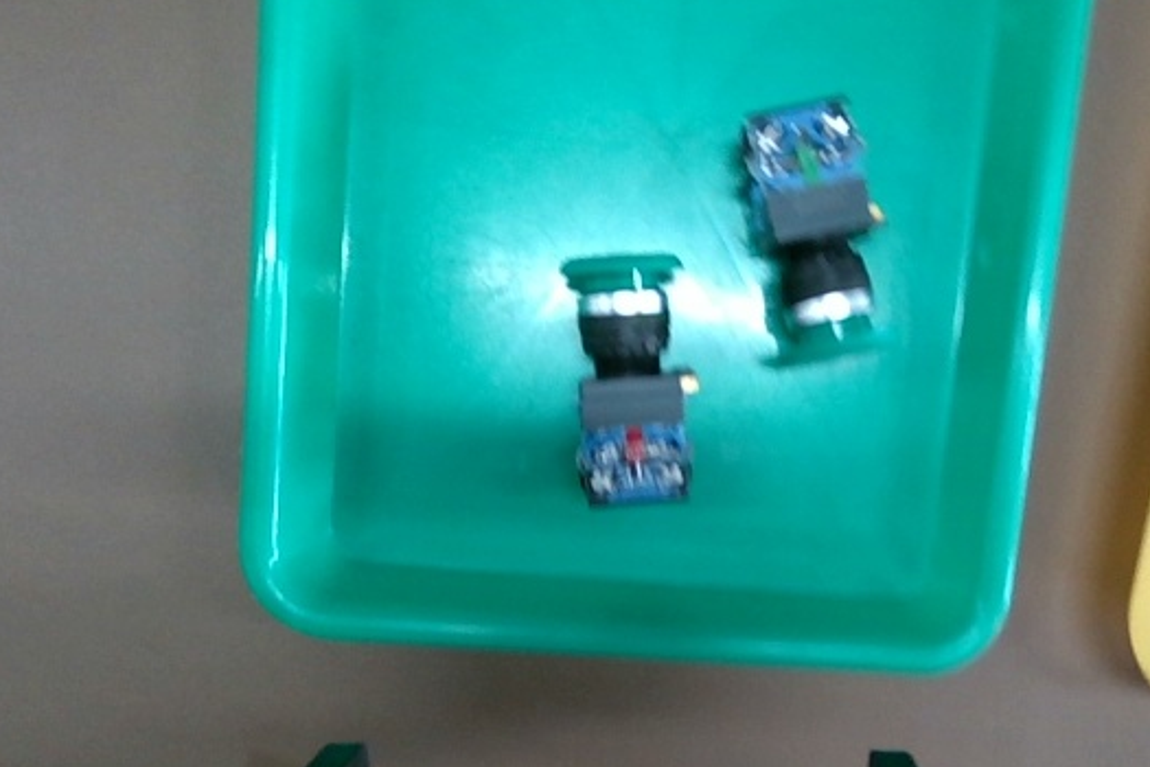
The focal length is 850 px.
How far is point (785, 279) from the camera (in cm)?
27.5
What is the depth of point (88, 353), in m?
0.28
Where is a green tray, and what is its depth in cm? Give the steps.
Pixel: (498, 108)
Endpoints: (253, 273), (1048, 304)
Apparent size = √((1048 − 253)² + (304 − 273)²) = 796 px
Physical size ≈ 25.2 cm
Depth = focal length × physical size / apparent size = 850 × 25.2 / 796 = 26.9 cm
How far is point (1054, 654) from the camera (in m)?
0.32
